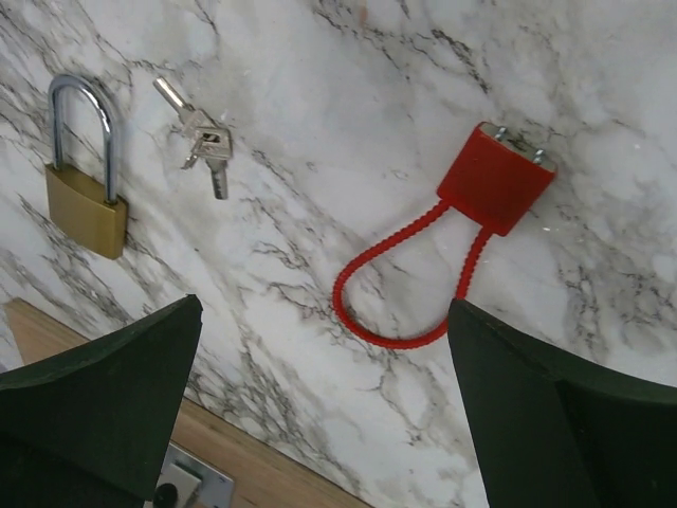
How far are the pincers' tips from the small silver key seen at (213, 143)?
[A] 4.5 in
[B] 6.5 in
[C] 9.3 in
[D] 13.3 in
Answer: [A] 4.5 in
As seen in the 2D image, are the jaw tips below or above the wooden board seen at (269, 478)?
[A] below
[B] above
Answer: [B] above
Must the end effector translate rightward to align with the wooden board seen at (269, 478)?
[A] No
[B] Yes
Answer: [A] No
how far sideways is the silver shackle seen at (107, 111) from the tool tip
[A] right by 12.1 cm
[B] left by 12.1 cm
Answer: [B] left by 12.1 cm
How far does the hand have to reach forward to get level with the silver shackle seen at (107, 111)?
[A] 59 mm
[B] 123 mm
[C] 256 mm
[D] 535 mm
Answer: [B] 123 mm
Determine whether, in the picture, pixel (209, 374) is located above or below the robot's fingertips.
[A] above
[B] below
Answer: [B] below
